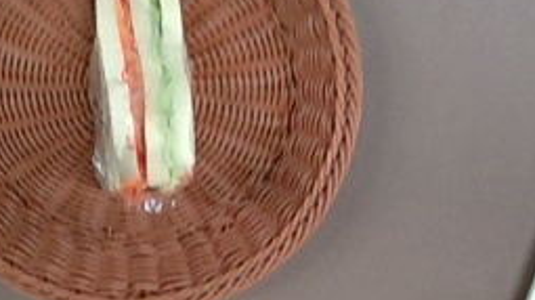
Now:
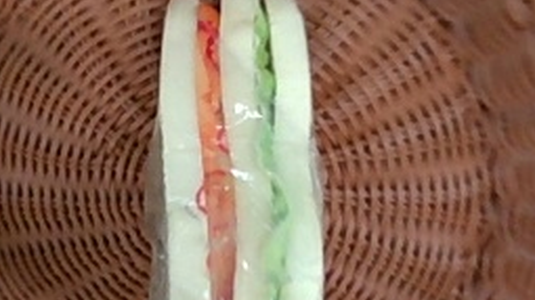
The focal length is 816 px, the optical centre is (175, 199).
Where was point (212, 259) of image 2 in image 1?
[132, 105]
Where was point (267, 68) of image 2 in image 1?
[156, 5]
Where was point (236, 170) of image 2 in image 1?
[142, 60]
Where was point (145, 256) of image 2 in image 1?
[90, 129]
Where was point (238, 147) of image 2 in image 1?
[142, 48]
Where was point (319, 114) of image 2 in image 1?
[189, 34]
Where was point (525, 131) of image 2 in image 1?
[304, 38]
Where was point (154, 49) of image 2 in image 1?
out of view
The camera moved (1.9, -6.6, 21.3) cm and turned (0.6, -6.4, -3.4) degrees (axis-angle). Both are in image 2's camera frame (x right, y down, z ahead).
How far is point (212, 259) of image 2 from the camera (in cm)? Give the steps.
In image 1: (132, 105)
Lens distortion: small
Corrected for the turn = (132, 105) rotated by (-0.6, 6.4, 3.4) degrees = (229, 114)
Disparity in y = 114 - 259 = -145 px
Pixels from centre = 114 - 199 = -85 px
Depth = (focal length * move down - pixels from centre * move ahead) / disparity = (816 * (-6.6) - (-85) * 21.3) / (-145) = (-5385.6 - (-1810.5)) / (-145) = -3575.1 / (-145) = 24.7 cm
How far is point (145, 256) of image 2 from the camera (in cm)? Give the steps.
In image 1: (90, 129)
Lens distortion: small
Corrected for the turn = (90, 129) rotated by (-0.6, 6.4, 3.4) degrees = (185, 136)
Disparity in y = 136 - 256 = -120 px
Pixels from centre = 136 - 199 = -63 px
Depth = (focal length * move down - pixels from centre * move ahead) / disparity = (816 * (-6.6) - (-63) * 21.3) / (-120) = (-5385.6 - (-1341.9)) / (-120) = -4043.7 / (-120) = 33.7 cm
